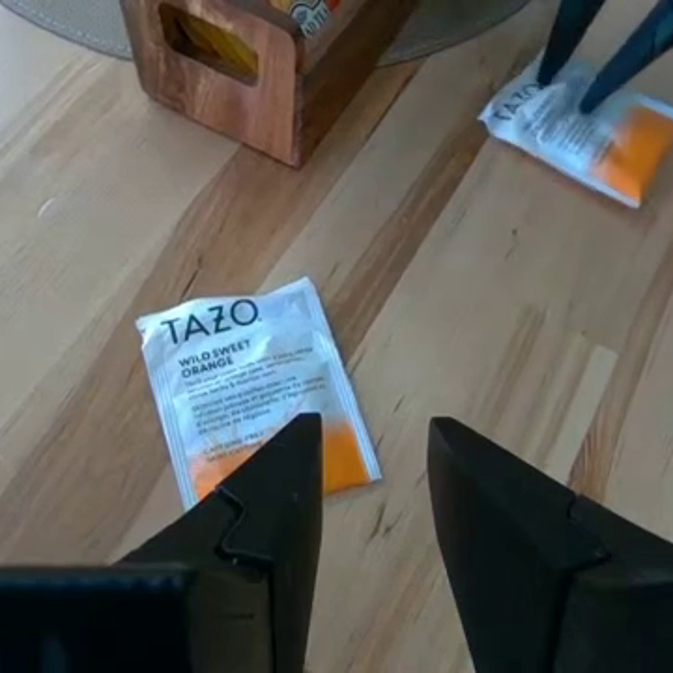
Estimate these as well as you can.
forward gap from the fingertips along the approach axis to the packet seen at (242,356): 11 cm
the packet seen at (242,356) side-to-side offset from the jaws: Left by 4 cm
